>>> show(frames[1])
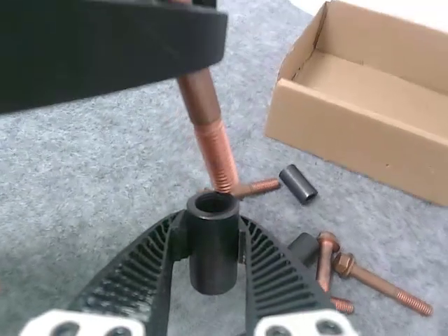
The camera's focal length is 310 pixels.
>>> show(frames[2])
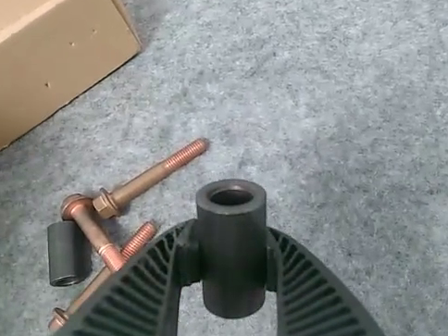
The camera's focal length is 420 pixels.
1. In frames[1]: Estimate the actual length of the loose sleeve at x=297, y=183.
4 cm.
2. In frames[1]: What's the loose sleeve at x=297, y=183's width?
2 cm.
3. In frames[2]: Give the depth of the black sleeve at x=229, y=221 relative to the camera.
11 cm.
